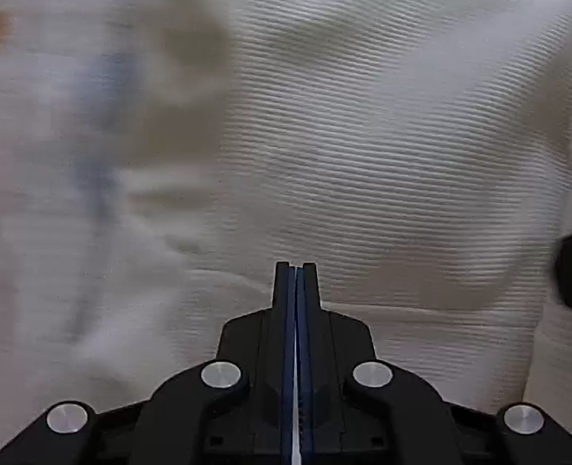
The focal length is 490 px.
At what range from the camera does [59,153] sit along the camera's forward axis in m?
0.223

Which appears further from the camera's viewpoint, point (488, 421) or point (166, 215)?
point (166, 215)

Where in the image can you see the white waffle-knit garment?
[396,91]

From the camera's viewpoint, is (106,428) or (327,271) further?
(327,271)

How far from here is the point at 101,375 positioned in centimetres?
22.6

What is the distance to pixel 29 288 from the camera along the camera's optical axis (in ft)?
0.747

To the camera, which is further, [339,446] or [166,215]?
[166,215]

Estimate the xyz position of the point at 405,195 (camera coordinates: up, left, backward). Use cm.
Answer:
(1.5, -4.9, -19.6)

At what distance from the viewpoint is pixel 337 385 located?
8.9cm

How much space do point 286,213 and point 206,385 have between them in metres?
0.125

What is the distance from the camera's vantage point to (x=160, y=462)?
0.218 ft

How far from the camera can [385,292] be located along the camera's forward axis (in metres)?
0.208

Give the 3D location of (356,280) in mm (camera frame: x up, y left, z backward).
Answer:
(-21, -30, -207)

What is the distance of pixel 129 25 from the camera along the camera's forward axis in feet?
0.718

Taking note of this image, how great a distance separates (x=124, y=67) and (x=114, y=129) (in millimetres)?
31

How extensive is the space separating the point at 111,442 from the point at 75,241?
0.562ft

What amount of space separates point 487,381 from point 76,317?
202mm

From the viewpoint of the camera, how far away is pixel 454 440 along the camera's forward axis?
0.070 metres
